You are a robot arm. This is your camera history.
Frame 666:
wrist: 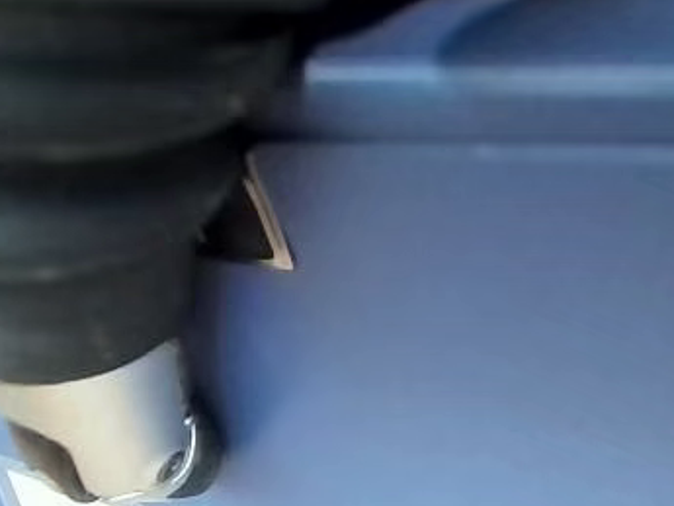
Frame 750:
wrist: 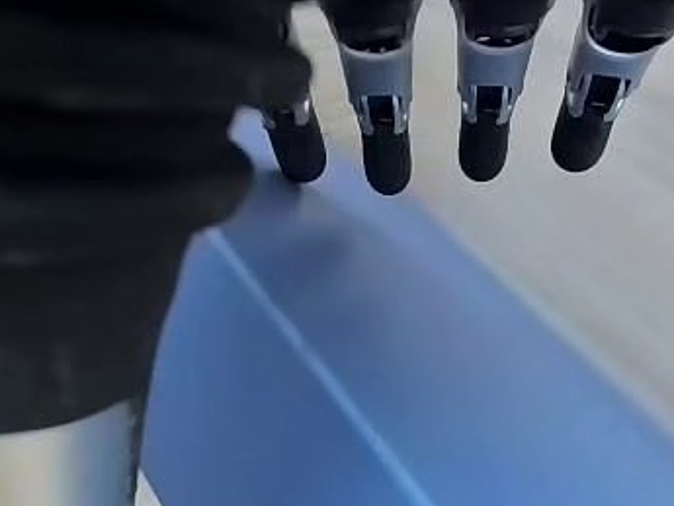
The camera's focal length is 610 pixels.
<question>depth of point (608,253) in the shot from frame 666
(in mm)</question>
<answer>The depth is 65 mm.</answer>
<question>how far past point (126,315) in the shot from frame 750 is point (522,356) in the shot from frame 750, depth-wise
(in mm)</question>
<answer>86 mm, approximately.</answer>
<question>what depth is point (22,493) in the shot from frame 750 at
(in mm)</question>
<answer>Roughly 61 mm.</answer>
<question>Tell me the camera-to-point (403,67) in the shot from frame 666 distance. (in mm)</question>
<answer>About 68 mm.</answer>
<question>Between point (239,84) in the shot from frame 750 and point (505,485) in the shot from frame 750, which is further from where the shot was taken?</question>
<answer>Point (505,485) in the shot from frame 750 is deeper.</answer>
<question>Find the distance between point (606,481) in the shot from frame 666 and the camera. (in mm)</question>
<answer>Point (606,481) in the shot from frame 666 sits about 76 mm away.</answer>
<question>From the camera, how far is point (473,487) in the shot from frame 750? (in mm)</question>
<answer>Roughly 104 mm from the viewpoint.</answer>
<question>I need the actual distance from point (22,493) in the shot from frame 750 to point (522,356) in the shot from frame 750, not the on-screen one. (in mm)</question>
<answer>I'd say 114 mm.</answer>
